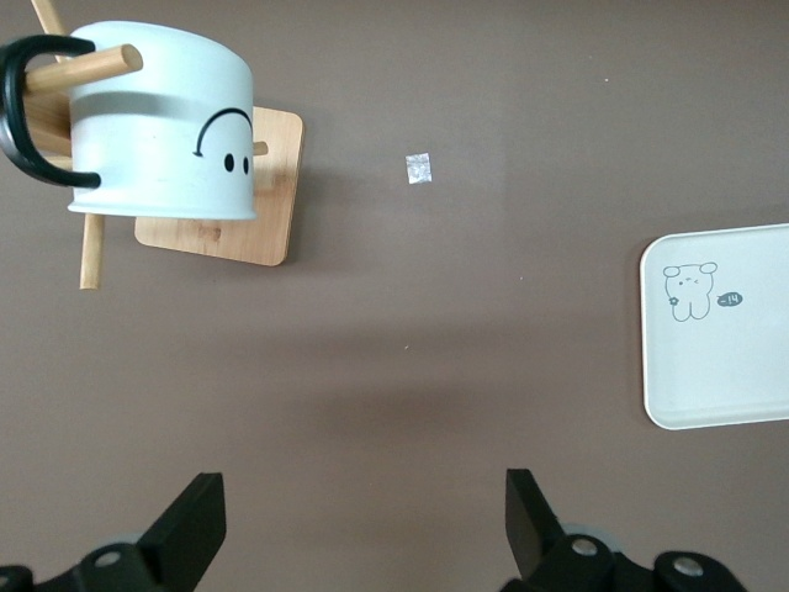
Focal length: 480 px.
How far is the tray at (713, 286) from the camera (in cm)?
54.2
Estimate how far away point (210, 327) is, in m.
0.521
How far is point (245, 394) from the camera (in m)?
0.530
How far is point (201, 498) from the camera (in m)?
0.133
